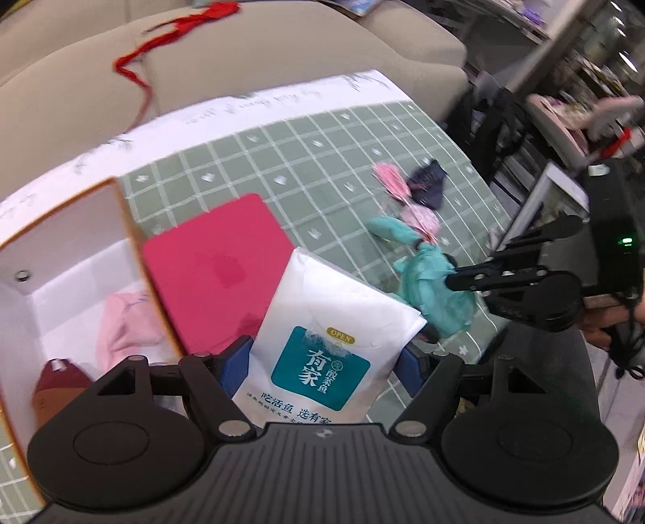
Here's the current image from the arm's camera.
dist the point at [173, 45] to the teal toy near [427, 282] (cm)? ~72.5 centimetres
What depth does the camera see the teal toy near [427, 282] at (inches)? I'd estimate 10.7 inches.
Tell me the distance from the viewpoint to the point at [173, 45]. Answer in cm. Roughly 49.0 centimetres.
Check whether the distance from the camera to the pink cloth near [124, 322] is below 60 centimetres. Yes.
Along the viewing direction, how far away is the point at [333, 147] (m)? Approximately 0.468 metres.
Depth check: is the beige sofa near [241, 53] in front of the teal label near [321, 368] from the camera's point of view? No.
